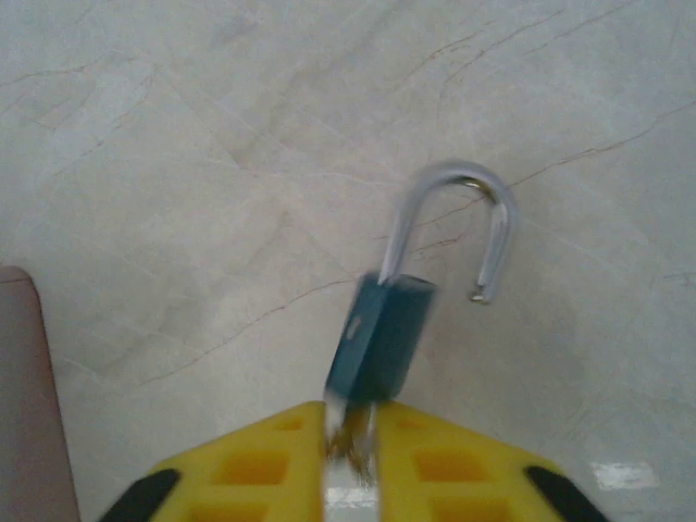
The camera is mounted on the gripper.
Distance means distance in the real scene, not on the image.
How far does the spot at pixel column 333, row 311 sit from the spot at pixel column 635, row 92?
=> 8.7 cm.
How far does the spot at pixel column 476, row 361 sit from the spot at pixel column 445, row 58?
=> 7.5 cm.
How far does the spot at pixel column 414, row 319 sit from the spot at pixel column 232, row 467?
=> 4.6 cm.
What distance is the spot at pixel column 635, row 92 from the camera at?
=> 9.2 cm.
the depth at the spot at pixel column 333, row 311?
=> 11.9 cm.
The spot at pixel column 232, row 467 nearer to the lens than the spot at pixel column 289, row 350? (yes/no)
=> Yes.
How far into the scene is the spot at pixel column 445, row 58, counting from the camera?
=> 10.2 cm.
